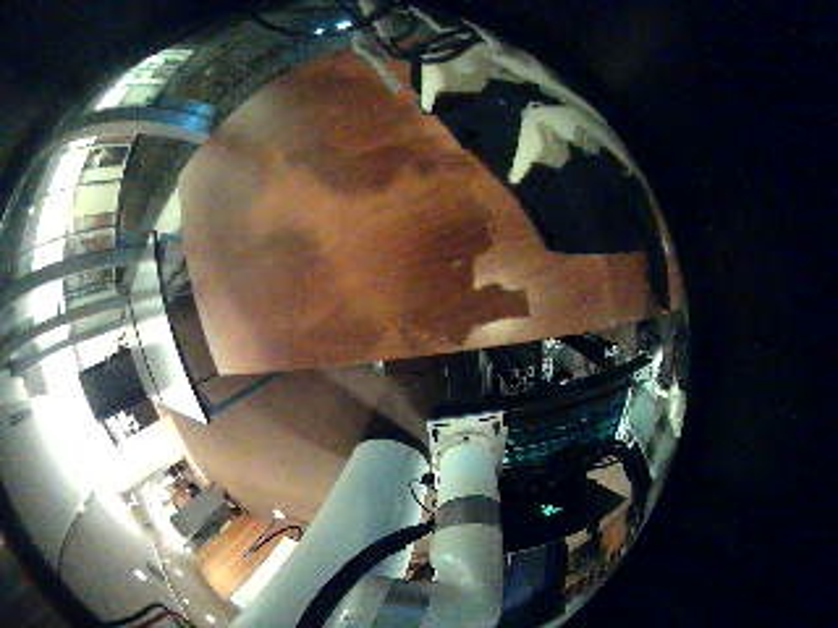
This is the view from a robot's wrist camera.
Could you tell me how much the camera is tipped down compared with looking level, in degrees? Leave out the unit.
81
